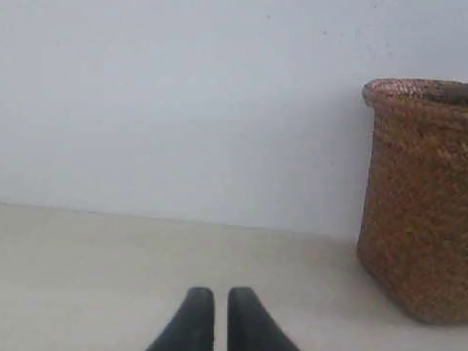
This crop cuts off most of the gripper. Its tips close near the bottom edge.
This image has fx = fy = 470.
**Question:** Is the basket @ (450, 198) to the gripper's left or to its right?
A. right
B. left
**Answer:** A.

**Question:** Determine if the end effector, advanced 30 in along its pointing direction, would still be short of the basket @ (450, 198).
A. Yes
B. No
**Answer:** B.

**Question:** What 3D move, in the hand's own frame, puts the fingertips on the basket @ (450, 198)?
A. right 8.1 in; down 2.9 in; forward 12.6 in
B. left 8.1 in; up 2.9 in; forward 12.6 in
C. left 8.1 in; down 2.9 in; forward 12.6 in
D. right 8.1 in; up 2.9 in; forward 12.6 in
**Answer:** A.

